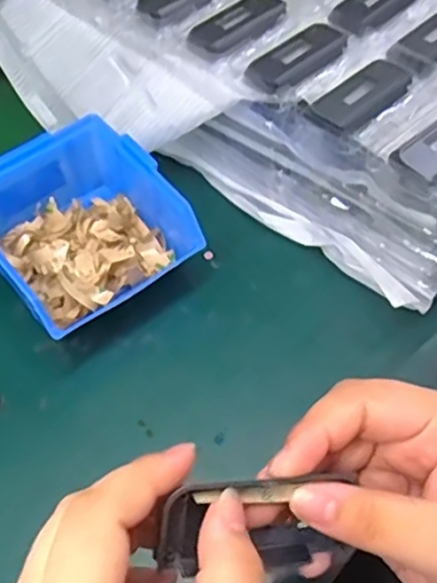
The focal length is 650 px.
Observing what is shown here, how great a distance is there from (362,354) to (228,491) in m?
0.23

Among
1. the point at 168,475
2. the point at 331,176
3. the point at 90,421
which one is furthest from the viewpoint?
the point at 331,176

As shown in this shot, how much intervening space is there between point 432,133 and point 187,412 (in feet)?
0.76

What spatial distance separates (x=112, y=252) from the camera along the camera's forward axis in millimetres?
445

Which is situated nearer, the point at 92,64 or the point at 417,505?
the point at 417,505

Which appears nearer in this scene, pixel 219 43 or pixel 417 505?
pixel 417 505

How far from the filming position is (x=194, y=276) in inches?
18.41

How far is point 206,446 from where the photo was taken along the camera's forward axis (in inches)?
15.46

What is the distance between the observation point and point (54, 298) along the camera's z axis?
436 mm

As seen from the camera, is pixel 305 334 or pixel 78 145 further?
pixel 78 145

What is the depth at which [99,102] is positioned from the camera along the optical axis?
0.51m

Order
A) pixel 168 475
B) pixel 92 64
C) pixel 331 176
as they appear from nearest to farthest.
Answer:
pixel 168 475, pixel 331 176, pixel 92 64

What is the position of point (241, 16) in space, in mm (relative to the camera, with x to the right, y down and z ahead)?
(16, -202, 496)

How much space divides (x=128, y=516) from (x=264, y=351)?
0.821 feet

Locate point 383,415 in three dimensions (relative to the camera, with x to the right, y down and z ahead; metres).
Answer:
(0.059, 0.045, 0.233)

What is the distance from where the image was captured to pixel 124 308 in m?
0.45

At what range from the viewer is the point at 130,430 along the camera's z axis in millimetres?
400

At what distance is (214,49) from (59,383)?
0.841 feet

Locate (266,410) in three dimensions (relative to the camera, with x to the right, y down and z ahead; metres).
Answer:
(0.030, 0.076, 0.410)

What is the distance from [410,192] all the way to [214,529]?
27.4 centimetres

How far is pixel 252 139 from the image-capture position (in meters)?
0.48

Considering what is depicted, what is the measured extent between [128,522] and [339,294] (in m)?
0.29

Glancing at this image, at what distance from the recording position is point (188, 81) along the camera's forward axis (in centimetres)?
47.4
